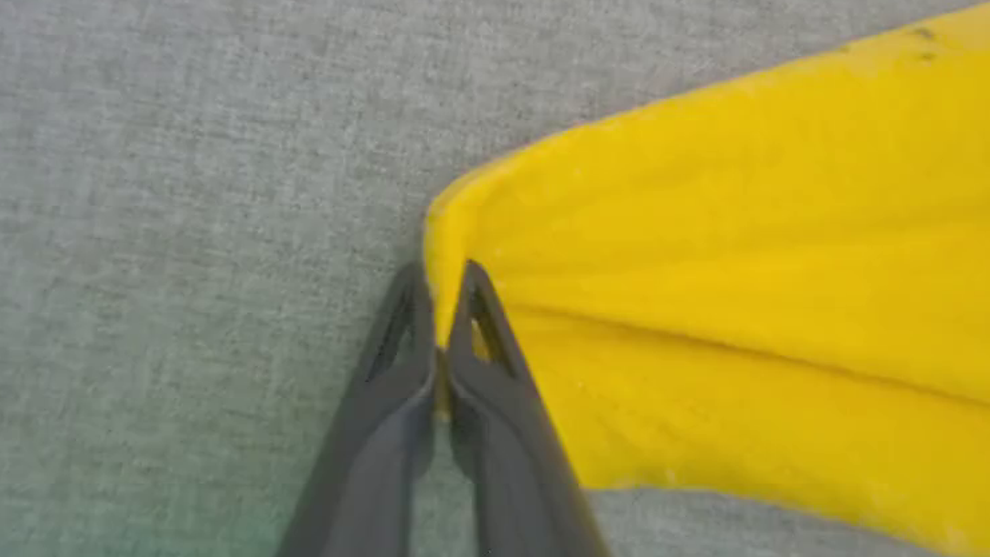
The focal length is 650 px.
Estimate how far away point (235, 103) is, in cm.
10.4
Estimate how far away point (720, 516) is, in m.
0.101
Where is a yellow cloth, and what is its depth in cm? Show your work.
Pixel: (883, 274)
Opposite edges: (838, 50), (938, 550)
Apparent size = √((938 − 838)² + (550 − 50)²) = 510 px
True size ≈ 8.7 cm
Depth = focal length × true size ÷ apparent size = 650 × 8.7 ÷ 510 = 11.1 cm
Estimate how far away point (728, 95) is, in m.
0.111
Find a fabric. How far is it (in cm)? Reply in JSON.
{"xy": [52, 54], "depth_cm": 10.3}
